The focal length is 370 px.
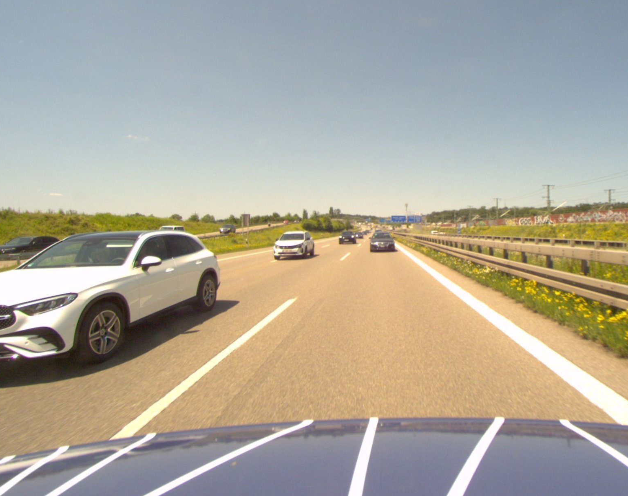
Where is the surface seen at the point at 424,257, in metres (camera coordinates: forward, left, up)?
(20.62, -6.48, -0.56)

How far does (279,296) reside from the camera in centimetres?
1004

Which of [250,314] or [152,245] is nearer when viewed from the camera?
[152,245]

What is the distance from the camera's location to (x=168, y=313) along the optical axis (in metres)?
6.59

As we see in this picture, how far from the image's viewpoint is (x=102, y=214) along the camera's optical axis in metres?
53.5

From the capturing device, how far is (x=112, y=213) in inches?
2214

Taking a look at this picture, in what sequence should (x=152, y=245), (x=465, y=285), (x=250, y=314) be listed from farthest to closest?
(x=465, y=285) > (x=250, y=314) > (x=152, y=245)

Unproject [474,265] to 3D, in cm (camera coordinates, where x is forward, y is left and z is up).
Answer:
(1128, -522, -59)

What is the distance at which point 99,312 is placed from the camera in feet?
16.6

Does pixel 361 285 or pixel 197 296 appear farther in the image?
pixel 361 285

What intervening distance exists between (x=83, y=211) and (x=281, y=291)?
47.9m

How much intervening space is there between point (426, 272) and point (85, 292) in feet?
36.0

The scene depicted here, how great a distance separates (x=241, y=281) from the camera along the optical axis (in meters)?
13.8

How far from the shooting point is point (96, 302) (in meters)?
5.05

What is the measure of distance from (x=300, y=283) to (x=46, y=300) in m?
8.04

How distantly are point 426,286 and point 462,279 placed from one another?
5.90 feet

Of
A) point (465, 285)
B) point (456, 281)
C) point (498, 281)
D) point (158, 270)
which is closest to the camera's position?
point (158, 270)

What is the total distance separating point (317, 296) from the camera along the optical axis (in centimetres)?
980

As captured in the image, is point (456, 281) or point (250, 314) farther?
point (456, 281)

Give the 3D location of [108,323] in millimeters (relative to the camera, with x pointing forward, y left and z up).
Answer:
(5225, 2496, -938)

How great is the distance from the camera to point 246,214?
57.7 m

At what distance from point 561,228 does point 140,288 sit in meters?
75.0

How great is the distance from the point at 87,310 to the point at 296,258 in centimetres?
1882
